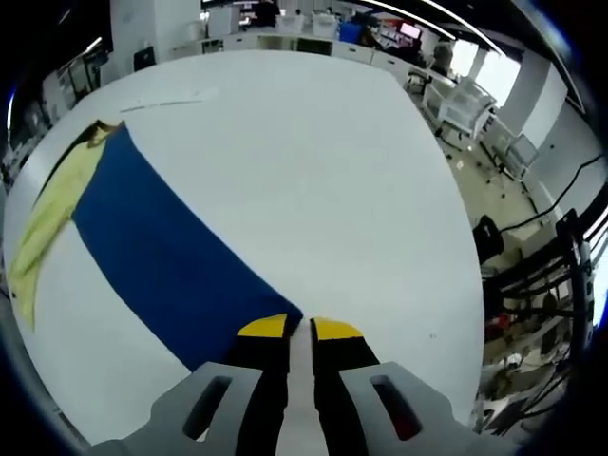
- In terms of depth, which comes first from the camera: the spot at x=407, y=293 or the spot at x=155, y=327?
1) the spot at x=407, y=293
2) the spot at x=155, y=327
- 2
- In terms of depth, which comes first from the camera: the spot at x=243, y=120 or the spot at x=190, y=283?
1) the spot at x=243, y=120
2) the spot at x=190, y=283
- 2
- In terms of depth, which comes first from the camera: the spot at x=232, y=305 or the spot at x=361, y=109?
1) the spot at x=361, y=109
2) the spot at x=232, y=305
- 2
